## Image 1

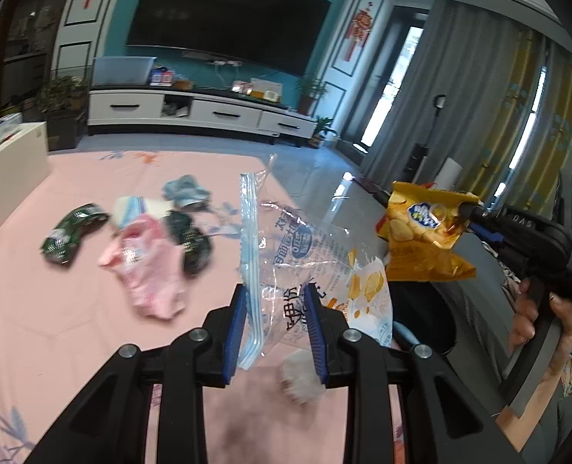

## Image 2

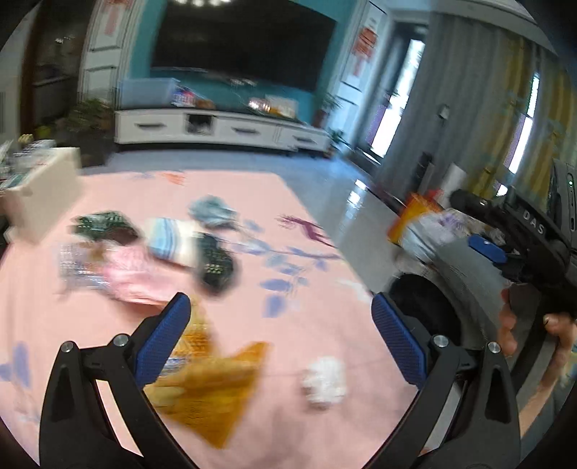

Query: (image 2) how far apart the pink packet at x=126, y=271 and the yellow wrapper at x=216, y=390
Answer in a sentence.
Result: The straight-line distance between the pink packet at x=126, y=271 and the yellow wrapper at x=216, y=390 is 0.16 m.
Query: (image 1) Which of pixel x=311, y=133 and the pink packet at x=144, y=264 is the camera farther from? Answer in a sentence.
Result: Ranking pixel x=311, y=133 and the pink packet at x=144, y=264 by depth, the farther comes out as pixel x=311, y=133.
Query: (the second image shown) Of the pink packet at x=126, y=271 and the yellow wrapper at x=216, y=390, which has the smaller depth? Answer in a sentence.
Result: Looking at the pink packet at x=126, y=271 and the yellow wrapper at x=216, y=390, the camera sits closer to the yellow wrapper.
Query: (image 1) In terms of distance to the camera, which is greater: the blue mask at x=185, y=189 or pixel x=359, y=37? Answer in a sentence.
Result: Comparing pixel x=359, y=37 and the blue mask at x=185, y=189, the more distant object is pixel x=359, y=37.
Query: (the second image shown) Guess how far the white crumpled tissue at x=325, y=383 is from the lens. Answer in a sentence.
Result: The depth of the white crumpled tissue at x=325, y=383 is 0.18 m.
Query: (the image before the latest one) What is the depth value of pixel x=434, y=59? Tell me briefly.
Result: The photo places pixel x=434, y=59 at a depth of 1.50 m.
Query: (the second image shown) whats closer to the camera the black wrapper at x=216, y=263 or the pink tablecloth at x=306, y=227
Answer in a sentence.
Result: Depth-wise, of the black wrapper at x=216, y=263 and the pink tablecloth at x=306, y=227, the nearer is the black wrapper.
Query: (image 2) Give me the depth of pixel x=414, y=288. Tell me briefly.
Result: Pixel x=414, y=288 is at a depth of 0.45 m.
